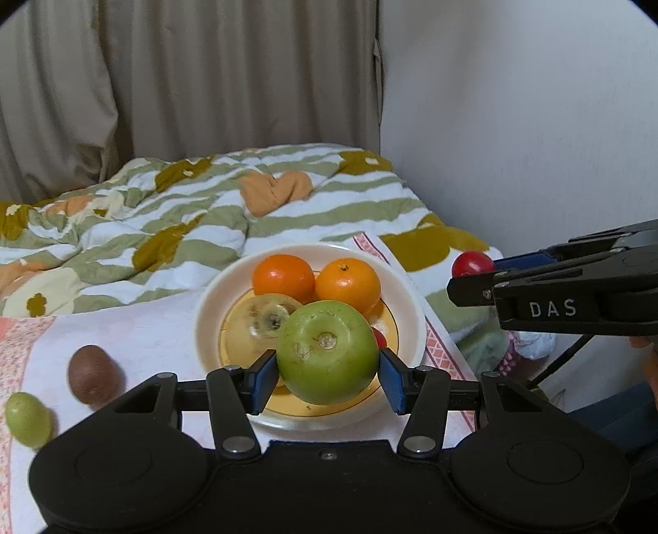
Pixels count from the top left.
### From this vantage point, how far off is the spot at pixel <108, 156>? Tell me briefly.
The spot at pixel <108, 156> sits 93 cm from the camera.

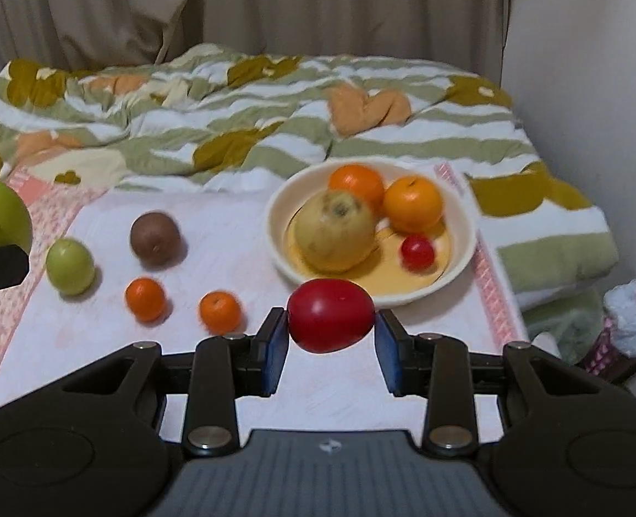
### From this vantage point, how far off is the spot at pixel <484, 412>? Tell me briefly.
The spot at pixel <484, 412> sits 25 cm from the camera.

